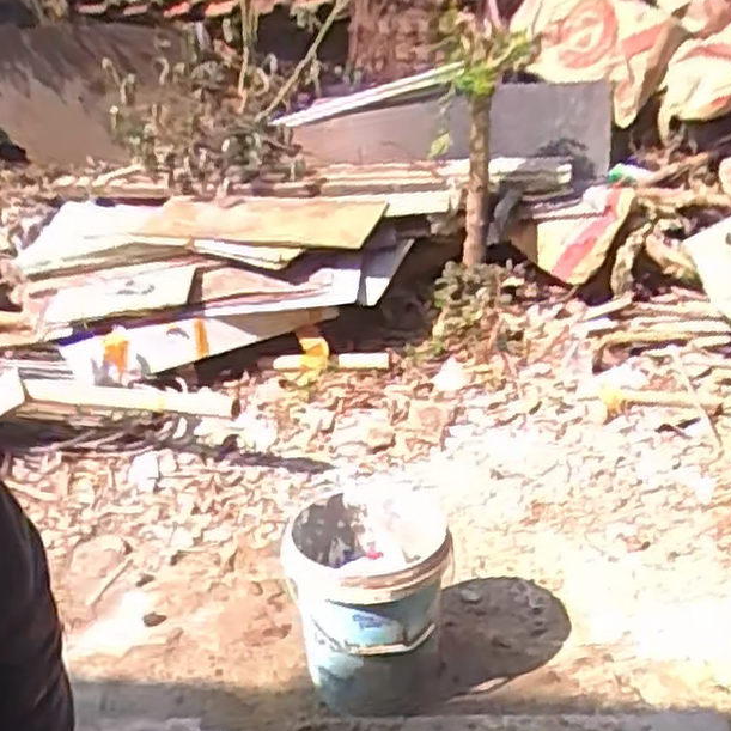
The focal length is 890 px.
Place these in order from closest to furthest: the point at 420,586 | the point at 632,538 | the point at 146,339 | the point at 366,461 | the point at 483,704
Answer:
the point at 420,586 → the point at 483,704 → the point at 632,538 → the point at 366,461 → the point at 146,339

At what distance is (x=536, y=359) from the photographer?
9.214 ft

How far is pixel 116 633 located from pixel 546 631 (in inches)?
37.63

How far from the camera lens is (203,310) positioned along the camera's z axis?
2.89 metres

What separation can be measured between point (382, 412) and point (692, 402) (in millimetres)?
930

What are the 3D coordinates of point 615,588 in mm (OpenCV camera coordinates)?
(562, 501, 1988)

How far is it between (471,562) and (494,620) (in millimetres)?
212

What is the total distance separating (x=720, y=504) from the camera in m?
2.21

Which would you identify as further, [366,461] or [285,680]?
[366,461]

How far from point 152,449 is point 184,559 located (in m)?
0.46

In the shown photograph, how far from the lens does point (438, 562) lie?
1547mm

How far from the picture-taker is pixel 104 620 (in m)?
2.00

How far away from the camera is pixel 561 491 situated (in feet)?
7.57

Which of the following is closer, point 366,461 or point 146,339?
point 366,461

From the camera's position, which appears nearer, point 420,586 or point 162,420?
point 420,586

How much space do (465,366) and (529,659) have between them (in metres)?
1.17

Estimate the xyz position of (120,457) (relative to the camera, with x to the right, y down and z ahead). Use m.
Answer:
(-0.712, 0.268, 2.541)

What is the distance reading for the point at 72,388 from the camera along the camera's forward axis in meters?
2.49

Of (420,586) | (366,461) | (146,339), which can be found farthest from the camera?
(146,339)

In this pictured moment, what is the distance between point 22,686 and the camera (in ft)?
1.19

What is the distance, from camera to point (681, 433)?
2.49 meters

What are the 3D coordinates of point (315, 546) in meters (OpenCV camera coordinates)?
(-0.108, 0.389, 1.888)

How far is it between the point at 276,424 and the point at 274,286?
0.47m
